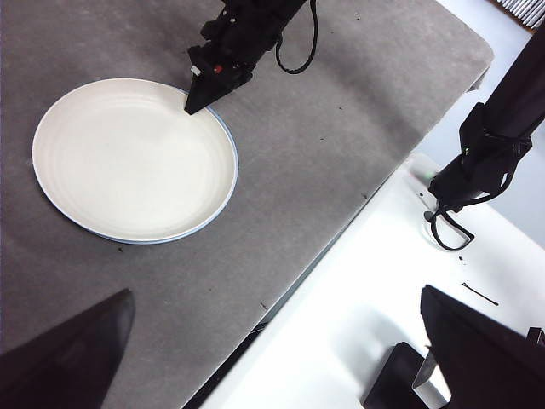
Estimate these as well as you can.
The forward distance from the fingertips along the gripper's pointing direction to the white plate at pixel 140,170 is 33 cm.
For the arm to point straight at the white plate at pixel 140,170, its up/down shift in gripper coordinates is 5 cm down.
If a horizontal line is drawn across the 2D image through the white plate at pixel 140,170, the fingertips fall below it.
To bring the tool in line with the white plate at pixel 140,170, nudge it left.
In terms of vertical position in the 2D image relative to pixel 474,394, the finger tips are further up.
